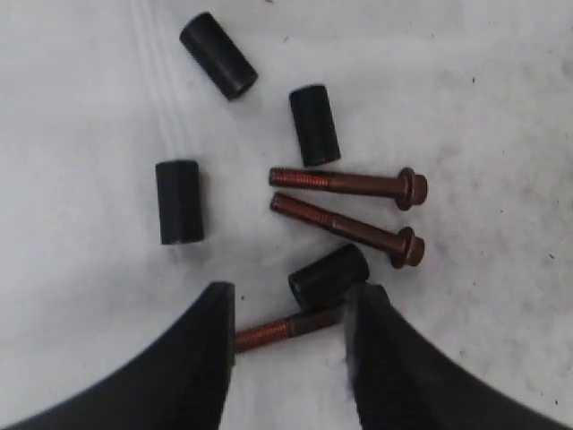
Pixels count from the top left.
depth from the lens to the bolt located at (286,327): 19 cm.
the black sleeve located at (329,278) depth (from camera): 19 cm.
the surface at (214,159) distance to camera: 19 cm.
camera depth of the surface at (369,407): 10 cm.
